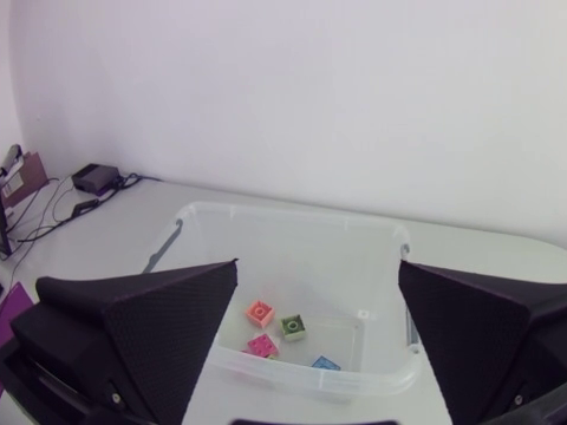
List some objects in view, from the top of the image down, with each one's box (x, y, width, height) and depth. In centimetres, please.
1. clear plastic bin: [148, 203, 271, 192], 36.4 cm
2. pink toy block: [246, 301, 29, 27], 36.7 cm
3. green toy block: [281, 315, 25, 26], 34.4 cm
4. pink toy block: [248, 334, 31, 25], 32.3 cm
5. blue toy block: [312, 355, 29, 16], 31.1 cm

